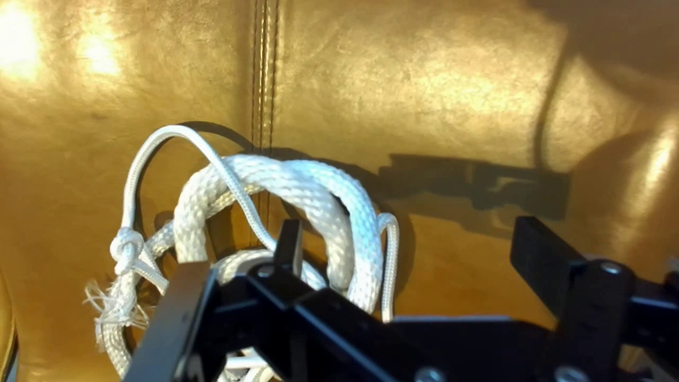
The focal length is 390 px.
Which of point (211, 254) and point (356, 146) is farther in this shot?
point (211, 254)

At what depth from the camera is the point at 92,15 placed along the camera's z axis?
23.0 centimetres

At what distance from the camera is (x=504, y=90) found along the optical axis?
0.617 ft

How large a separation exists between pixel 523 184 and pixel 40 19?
11.64 inches

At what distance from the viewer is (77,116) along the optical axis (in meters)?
0.254

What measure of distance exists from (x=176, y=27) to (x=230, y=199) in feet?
0.338

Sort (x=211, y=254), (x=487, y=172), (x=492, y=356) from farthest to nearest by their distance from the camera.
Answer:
1. (x=211, y=254)
2. (x=487, y=172)
3. (x=492, y=356)

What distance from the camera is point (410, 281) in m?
0.234

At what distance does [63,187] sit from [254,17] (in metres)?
0.187

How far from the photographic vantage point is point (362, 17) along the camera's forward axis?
0.649 ft

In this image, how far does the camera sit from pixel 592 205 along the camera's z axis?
19.2 cm

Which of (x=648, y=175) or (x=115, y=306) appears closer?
(x=648, y=175)

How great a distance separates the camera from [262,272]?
0.377 ft

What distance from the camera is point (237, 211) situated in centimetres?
24.8

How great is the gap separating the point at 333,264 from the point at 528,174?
0.110 meters

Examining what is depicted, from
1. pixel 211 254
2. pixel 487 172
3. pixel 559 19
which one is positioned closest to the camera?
pixel 559 19

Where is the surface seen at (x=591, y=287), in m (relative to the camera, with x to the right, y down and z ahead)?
(0.065, 0.025, 0.101)

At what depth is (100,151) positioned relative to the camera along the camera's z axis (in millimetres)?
260

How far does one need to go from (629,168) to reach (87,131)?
31.2 centimetres

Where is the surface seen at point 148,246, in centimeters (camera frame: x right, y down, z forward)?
(-12.7, 3.7, 25.9)

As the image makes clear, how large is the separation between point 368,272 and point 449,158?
0.073m

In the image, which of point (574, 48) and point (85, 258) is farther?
point (85, 258)

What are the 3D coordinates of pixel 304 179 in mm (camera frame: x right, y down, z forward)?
(-18, -6, 205)
